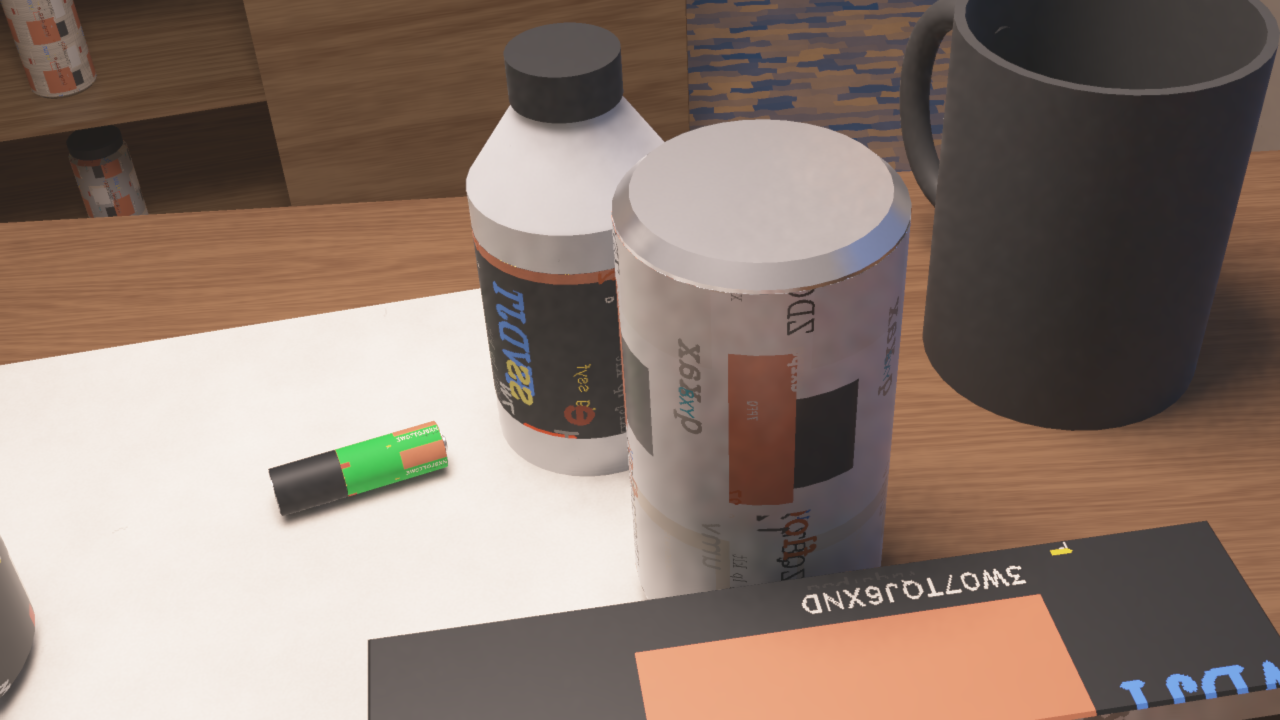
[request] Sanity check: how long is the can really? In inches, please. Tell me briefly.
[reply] Judging from the image, the can is about 4.3in long.
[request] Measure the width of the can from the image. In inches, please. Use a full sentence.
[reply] A gripper closing on the can needs an opening of about 2.5in.
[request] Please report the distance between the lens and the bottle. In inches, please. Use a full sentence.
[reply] From where the picture was taken, the bottle is about 14.7in away.
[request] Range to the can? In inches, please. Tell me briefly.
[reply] The photo places the can at a depth of 12.0in.
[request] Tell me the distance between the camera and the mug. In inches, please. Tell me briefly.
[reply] The camera sees the mug at a depth of 15.1in.
